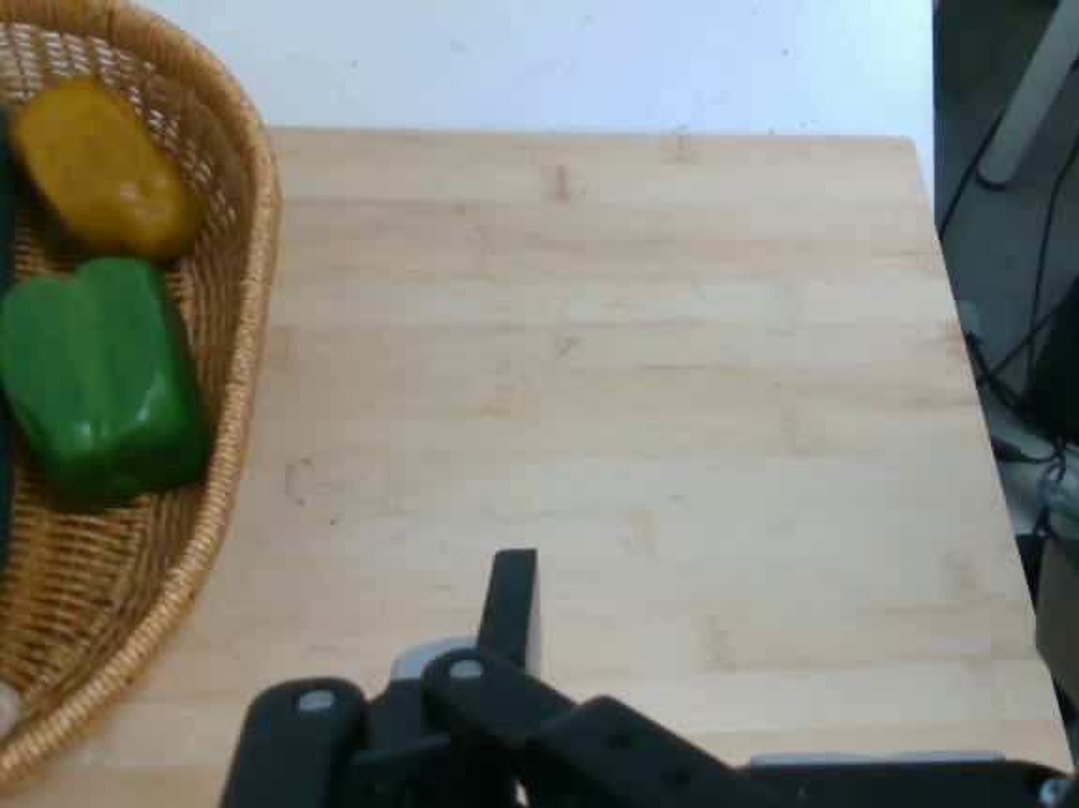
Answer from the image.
gripper aperture needed for the orange-yellow pepper @ (x=102, y=167)?
1. 0.052 metres
2. 0.099 metres
3. 0.189 metres
1
how far away is the green pepper @ (x=98, y=383) from the camera in this shot
1. 0.239 metres
2. 0.703 metres
3. 1.206 metres
4. 0.410 metres
4
How long is the orange-yellow pepper @ (x=102, y=167), measured along its longest visible side?
1. 0.058 metres
2. 0.088 metres
3. 0.134 metres
2
